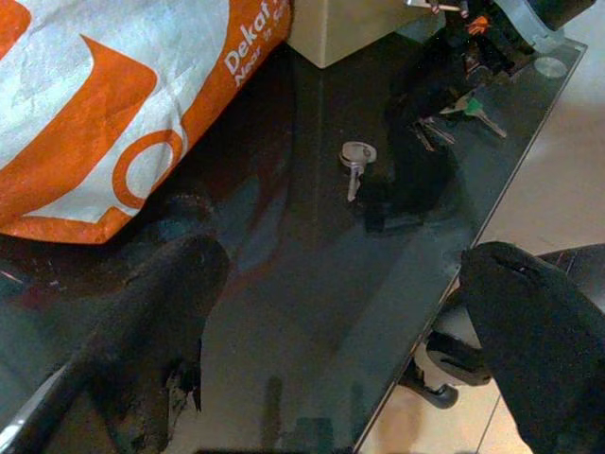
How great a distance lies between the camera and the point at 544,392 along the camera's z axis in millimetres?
70

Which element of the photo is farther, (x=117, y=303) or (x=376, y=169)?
(x=376, y=169)

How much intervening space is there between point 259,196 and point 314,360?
0.125m

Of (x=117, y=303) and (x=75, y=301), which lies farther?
(x=75, y=301)

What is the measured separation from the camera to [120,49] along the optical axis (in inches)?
7.76

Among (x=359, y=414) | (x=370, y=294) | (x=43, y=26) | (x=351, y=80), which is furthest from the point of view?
(x=351, y=80)

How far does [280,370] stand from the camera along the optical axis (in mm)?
235

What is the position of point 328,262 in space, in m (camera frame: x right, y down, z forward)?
(0.016, 0.025, 0.269)

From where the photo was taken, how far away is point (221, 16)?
24.8 cm

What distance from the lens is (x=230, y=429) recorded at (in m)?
0.219

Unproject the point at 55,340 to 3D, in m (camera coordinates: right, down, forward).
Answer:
(-0.155, 0.070, 0.239)

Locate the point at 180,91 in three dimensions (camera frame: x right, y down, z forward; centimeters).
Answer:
(-7.8, -8.5, 24.2)

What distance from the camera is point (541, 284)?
0.245 feet

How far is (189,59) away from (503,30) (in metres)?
0.185

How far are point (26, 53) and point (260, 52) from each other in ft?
0.569

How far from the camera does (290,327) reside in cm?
24.7

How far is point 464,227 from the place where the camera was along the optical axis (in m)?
0.292

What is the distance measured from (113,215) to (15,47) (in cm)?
11.2

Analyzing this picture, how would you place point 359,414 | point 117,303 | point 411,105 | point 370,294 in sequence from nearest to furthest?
1. point 117,303
2. point 359,414
3. point 370,294
4. point 411,105

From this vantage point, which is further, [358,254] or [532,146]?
[532,146]

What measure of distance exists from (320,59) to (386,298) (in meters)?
0.230

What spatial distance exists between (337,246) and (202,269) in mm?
193

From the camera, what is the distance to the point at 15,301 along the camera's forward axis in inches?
9.77
